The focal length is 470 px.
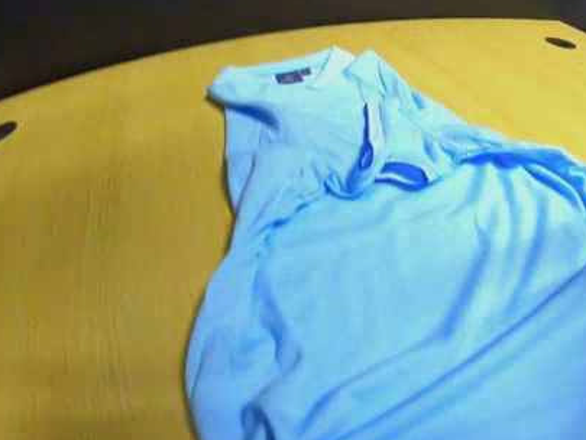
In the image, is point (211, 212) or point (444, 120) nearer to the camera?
point (211, 212)

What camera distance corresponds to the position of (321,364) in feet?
0.708

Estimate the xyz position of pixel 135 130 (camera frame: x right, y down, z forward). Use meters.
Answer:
(-0.158, -0.104, 0.441)

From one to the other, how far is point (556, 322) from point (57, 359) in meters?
0.289

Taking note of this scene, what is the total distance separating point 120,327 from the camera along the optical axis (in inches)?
9.99

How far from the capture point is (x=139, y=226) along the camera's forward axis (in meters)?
0.324

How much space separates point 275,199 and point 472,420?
0.192m

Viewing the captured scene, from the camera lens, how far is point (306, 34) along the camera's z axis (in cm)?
62.2

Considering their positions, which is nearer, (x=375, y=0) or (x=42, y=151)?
(x=42, y=151)

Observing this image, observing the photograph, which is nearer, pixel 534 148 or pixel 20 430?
pixel 20 430

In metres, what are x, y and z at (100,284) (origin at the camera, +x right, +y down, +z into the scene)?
(-0.127, 0.046, 0.283)

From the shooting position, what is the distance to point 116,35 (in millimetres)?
556

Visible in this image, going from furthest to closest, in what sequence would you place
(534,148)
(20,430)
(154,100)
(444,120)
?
(154,100) > (444,120) > (534,148) > (20,430)

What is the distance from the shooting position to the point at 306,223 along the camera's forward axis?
29.4 centimetres

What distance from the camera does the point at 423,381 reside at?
20.3 centimetres

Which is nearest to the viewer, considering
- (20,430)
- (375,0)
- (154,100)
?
(20,430)

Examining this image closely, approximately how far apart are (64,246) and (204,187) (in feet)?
0.392

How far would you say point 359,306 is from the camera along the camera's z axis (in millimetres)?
243

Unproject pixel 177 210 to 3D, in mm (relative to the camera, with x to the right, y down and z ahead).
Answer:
(-85, -9, 333)

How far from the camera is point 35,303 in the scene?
0.275m

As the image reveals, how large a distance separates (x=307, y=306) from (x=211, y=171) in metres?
0.174

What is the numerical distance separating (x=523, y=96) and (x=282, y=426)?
1.477 feet

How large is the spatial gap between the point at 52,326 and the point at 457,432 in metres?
0.244
